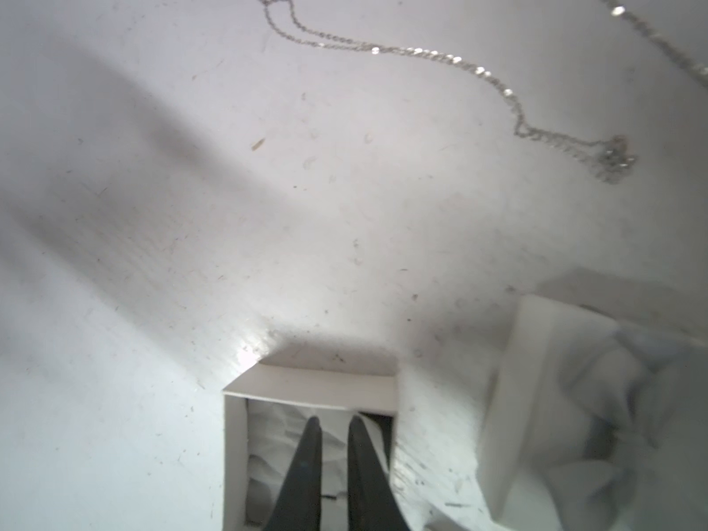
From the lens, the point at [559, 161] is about 13.5 cm away.
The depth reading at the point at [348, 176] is 14.5 cm.
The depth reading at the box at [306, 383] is 13.5 cm.
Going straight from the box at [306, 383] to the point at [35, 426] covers 18.3 cm.
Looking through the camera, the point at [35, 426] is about 17.1 cm away.
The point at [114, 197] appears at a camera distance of 16.0 cm.
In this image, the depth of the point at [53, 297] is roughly 16.7 cm.
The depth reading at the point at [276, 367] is 14.9 cm.
